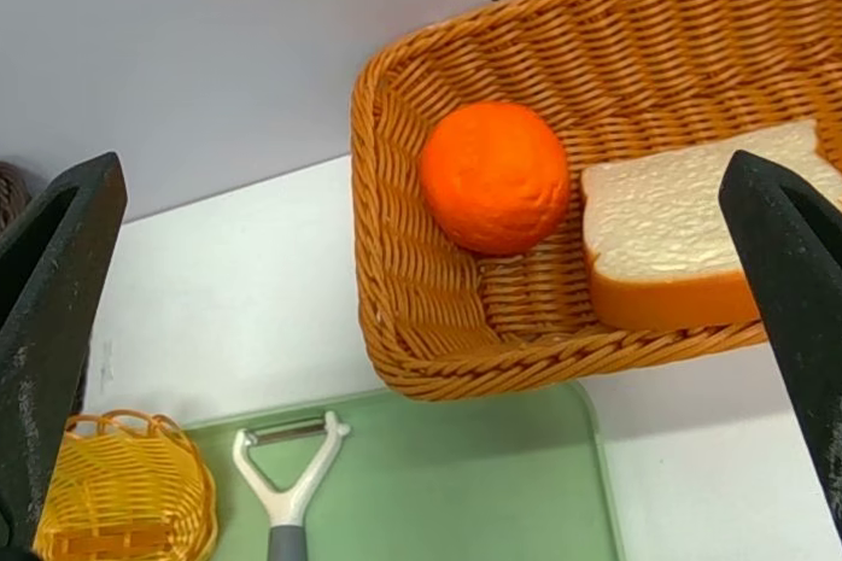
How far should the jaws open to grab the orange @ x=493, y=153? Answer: 72 millimeters
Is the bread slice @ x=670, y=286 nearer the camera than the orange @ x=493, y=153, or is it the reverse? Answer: the bread slice
